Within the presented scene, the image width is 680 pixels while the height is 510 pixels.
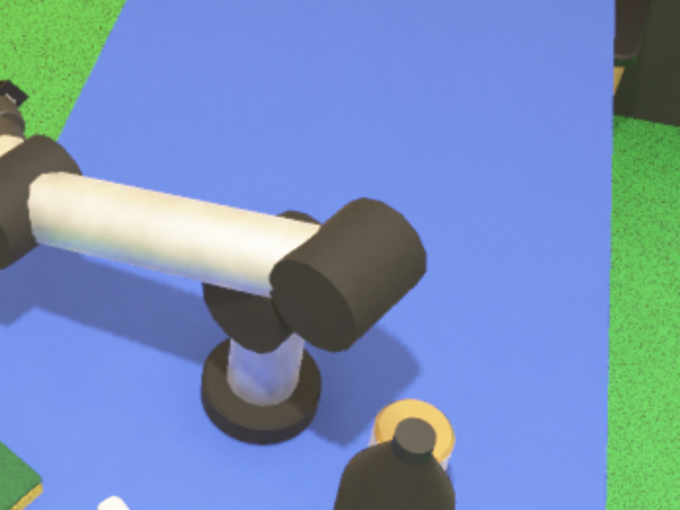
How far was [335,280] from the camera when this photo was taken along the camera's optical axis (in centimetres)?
97.5

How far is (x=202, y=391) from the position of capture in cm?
122.0

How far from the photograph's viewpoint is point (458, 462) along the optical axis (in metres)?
1.233

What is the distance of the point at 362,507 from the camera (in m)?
0.901

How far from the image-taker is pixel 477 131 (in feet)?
5.159

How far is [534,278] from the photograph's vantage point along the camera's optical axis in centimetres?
141.4

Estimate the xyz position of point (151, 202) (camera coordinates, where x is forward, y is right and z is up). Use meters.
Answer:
(1.069, -0.169, 0.047)

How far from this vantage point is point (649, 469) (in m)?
2.183

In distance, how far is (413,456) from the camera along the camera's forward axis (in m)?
0.864

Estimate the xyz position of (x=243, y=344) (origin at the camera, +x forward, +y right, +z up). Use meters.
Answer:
(1.114, -0.090, -0.083)

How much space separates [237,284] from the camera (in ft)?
3.434
